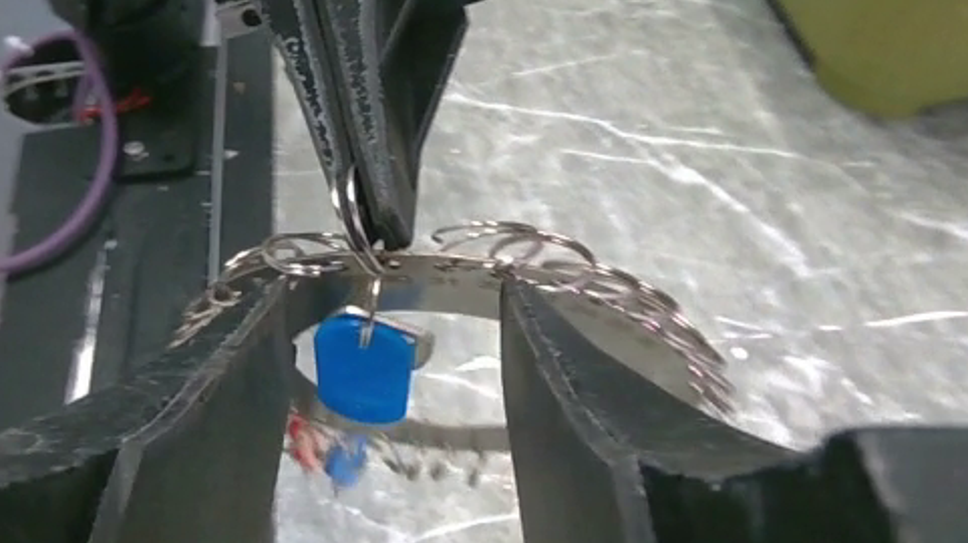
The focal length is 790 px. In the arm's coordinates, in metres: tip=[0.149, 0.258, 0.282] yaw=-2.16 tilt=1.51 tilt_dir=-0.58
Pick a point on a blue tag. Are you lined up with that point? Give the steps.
Blue tag: at (363, 381)
Spot straight below the gripper: (399, 357)
Offset right in the image ≈ -0.009 m
Offset up in the image ≈ -0.003 m
Image right, in the arm's axes = (cos(yaw), sin(yaw)) = (cos(-2.16), sin(-2.16)) = (-0.556, -0.831)
Image up, in the arm's axes = (-sin(yaw), cos(yaw)) = (0.831, -0.556)
Move = offset right × image right + offset up × image up = -0.009 × (-0.556, -0.831) + (-0.003) × (0.831, -0.556) = (0.003, 0.009) m
New position = tip + move = (0.149, 0.258) + (0.003, 0.009) = (0.152, 0.267) m
Length of the move = √(0.003² + 0.009²) = 0.009 m
Lined up (within 0.02 m)? 0.009 < 0.02, so yes
